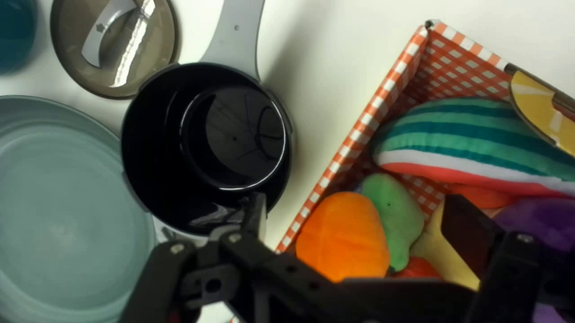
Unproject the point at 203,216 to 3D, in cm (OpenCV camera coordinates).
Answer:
(-6.3, 4.1, 24.6)

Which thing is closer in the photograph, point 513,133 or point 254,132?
point 513,133

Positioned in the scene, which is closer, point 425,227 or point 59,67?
point 425,227

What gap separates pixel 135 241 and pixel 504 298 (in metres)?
0.313

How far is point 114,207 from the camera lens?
314 mm

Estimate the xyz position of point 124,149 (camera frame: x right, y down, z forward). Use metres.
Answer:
(-0.109, -0.009, 0.219)

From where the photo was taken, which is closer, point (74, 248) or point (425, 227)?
point (425, 227)

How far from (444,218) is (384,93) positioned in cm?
7.1

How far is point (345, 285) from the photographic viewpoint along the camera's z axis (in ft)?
0.305

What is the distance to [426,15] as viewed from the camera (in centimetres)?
25.7

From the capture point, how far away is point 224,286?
116 mm

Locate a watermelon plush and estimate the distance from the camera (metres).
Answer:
(476, 139), 0.183 metres

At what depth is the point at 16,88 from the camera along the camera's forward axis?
30.3 centimetres

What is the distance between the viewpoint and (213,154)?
289 mm

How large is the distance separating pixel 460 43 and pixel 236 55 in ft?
0.416

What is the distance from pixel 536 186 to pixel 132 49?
12.12 inches

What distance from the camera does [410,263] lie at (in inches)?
8.66

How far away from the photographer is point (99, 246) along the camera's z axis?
1.062 ft
